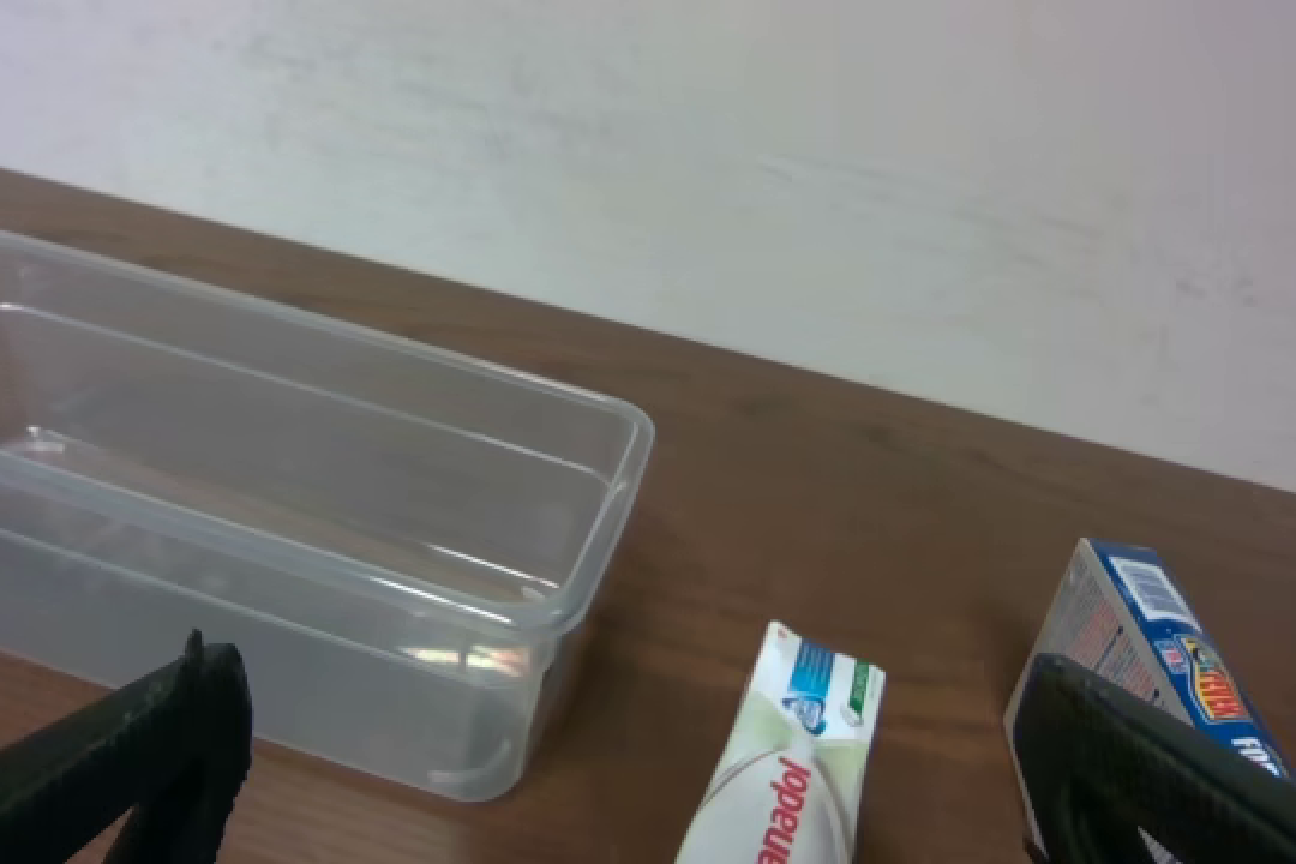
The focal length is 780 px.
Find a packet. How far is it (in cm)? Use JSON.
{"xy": [774, 817], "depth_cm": 24.4}
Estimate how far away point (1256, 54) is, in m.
0.475
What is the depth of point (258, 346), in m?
0.332
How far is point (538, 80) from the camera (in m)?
0.549
